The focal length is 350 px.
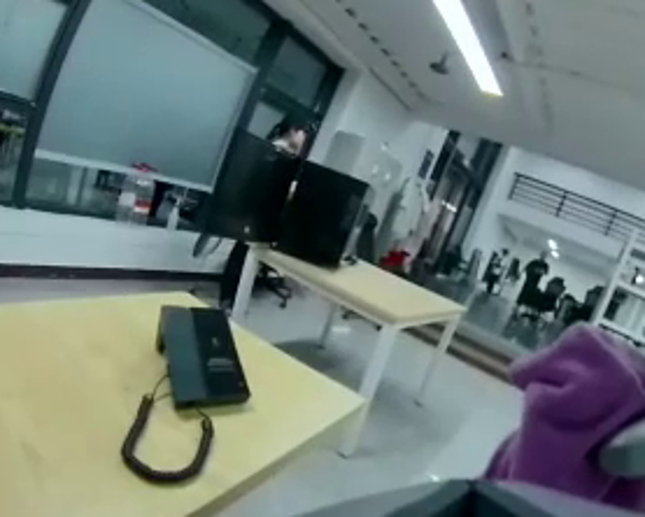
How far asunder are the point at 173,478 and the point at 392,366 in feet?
7.662

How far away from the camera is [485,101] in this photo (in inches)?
136.94

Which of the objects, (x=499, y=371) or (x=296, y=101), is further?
(x=296, y=101)

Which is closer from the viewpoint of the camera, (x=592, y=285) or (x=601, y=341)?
(x=601, y=341)

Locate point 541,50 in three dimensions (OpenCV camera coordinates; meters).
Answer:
(1.459, -1.644, 2.132)

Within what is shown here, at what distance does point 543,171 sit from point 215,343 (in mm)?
5132

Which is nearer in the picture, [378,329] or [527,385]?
[527,385]

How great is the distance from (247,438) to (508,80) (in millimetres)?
3260

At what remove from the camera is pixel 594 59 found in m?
1.831

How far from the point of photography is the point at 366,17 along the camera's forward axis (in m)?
3.093

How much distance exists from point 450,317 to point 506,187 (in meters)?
3.670

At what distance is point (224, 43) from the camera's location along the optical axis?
307.5 cm

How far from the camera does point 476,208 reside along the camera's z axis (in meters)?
4.816

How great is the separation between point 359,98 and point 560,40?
7.398 feet

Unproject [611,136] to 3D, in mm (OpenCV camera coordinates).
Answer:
(2570, -1310, 2532)

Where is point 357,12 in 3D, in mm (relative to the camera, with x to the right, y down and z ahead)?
(167, -2283, 3086)

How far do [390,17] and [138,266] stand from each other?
2.884 metres

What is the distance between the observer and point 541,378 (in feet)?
0.462

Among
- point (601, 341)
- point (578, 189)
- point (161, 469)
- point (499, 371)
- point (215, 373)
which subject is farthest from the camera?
point (578, 189)

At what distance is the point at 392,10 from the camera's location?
2783mm

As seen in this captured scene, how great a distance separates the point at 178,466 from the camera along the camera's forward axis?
14.64 inches

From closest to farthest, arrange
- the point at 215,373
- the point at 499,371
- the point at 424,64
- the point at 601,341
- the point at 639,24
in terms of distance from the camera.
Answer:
the point at 601,341
the point at 215,373
the point at 639,24
the point at 499,371
the point at 424,64

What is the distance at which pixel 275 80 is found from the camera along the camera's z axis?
11.403 feet
